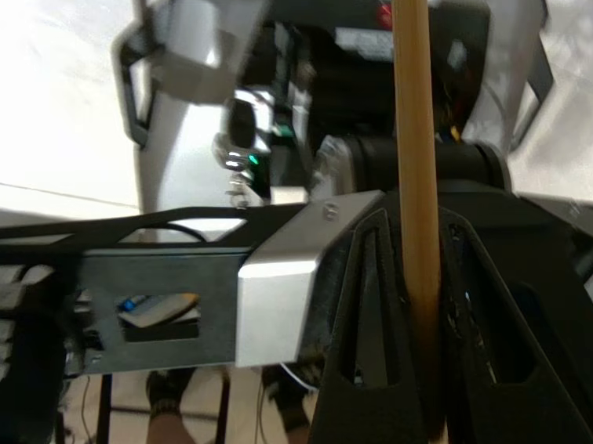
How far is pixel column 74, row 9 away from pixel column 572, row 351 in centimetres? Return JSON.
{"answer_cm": 78.9}
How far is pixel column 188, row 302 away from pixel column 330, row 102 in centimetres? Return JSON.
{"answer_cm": 39.6}
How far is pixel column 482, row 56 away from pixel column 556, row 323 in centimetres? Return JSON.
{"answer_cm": 41.4}
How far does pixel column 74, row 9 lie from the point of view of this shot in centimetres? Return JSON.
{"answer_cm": 79.2}
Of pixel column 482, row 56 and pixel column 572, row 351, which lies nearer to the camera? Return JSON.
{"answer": "pixel column 572, row 351"}
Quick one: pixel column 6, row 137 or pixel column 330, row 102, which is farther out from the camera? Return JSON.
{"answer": "pixel column 6, row 137"}
